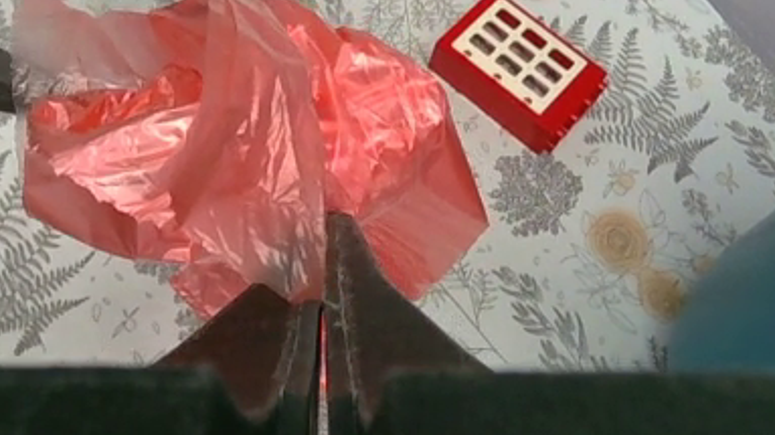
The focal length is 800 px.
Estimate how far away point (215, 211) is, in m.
0.138
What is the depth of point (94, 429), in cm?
3.2
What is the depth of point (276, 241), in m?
0.128
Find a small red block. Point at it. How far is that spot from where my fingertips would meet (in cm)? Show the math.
Where the fingertips would meet: at (325, 232), depth ≈ 14.9 cm
Small red block: at (500, 55), depth ≈ 51.5 cm
Forward = object depth − fingertip depth = 51.5 − 14.9 = 36.6 cm
Right of the fingertips ≈ 11.0 cm
Down from the fingertips ≈ -6.7 cm
Distance = √(forward² + right² + down²) = √(36.6² + 11.0² + (-6.7)²) = 38.8 cm
